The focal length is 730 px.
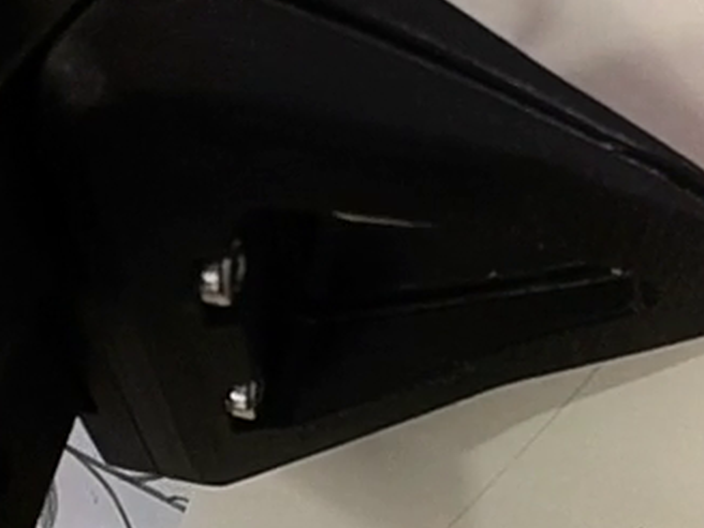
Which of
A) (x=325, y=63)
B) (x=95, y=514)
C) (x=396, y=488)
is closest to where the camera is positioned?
(x=325, y=63)

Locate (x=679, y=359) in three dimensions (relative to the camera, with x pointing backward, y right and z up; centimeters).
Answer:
(-9.2, 4.4, -1.3)

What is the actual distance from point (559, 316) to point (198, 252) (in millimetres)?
46

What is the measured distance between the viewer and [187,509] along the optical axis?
0.136 meters

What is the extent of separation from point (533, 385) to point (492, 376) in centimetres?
1.6

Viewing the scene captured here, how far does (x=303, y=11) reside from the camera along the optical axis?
6.7 cm

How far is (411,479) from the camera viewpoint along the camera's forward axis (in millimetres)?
110

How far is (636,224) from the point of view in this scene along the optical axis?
0.236ft

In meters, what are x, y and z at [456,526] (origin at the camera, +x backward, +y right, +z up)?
(-0.103, 0.015, -0.039)

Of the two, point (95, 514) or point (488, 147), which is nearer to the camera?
point (488, 147)

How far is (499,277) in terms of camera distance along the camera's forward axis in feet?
0.307

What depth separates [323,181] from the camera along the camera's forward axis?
0.206ft

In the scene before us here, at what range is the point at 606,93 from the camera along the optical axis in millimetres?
112

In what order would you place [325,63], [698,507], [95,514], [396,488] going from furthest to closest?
[95,514]
[396,488]
[698,507]
[325,63]

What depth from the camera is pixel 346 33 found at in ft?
0.219

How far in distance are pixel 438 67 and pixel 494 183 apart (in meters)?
0.013

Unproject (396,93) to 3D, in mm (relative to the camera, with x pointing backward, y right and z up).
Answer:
(-64, 4, 15)

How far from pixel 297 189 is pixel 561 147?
0.026 m

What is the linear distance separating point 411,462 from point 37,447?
0.057 meters

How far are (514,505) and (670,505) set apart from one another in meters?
0.023

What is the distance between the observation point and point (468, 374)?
8.9 cm
